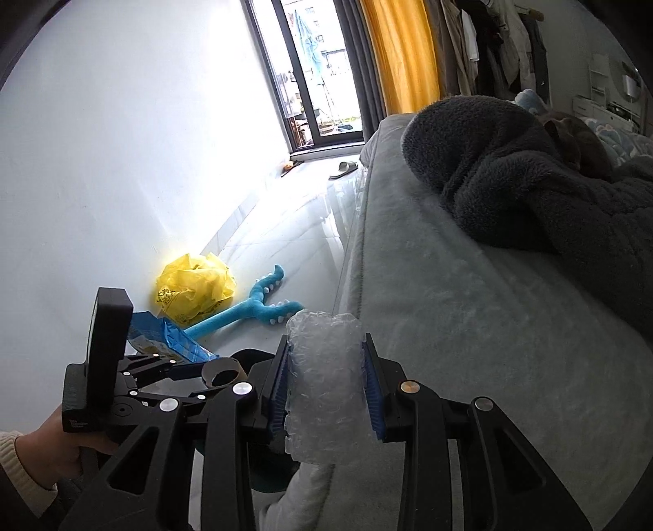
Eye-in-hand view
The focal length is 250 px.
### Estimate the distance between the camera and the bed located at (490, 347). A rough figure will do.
Maybe 17 cm.

